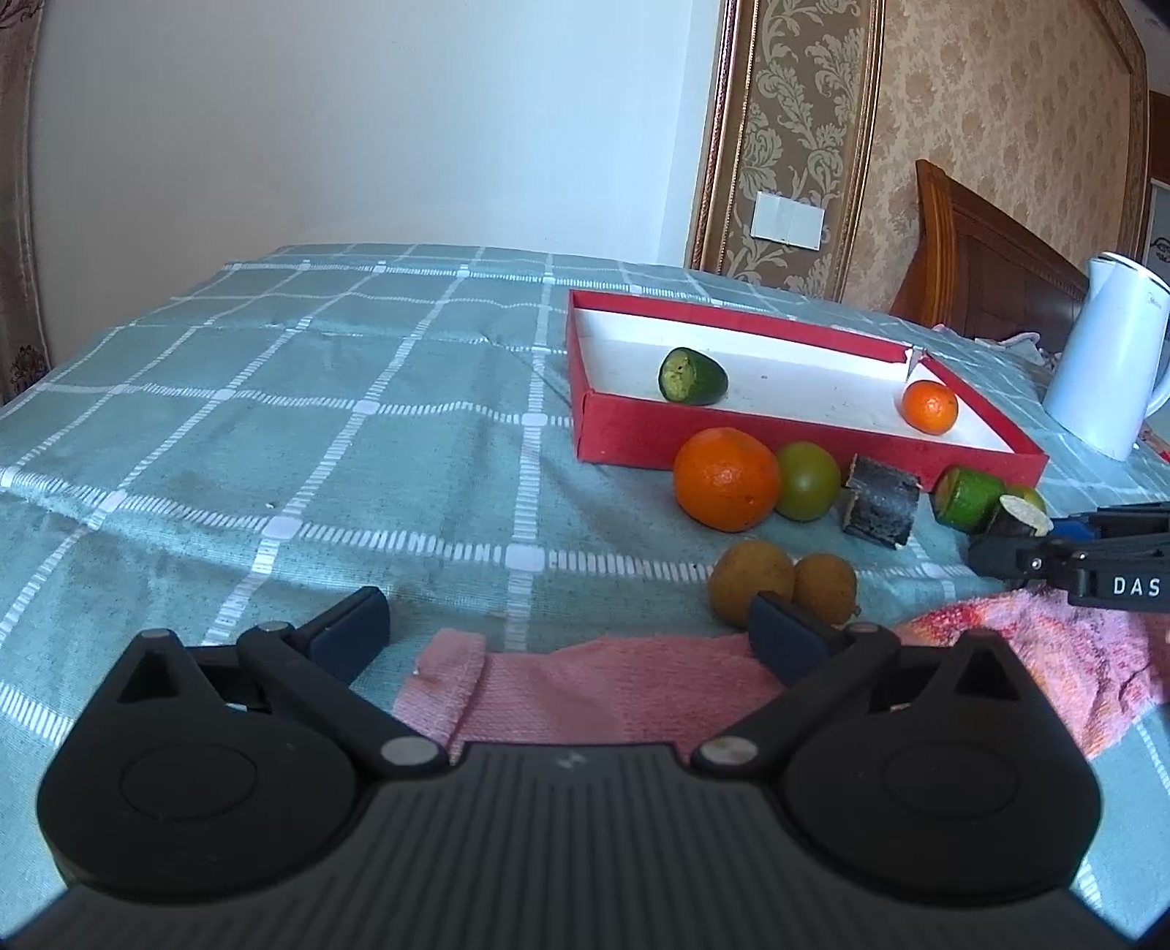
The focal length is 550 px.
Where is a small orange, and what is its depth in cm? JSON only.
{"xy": [725, 473], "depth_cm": 19.5}
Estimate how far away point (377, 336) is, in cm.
35.0
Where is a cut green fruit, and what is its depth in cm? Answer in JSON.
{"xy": [692, 377], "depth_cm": 28.5}
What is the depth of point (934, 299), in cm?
100.1
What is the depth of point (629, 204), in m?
0.896
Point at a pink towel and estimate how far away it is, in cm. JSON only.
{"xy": [656, 690], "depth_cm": 12.6}
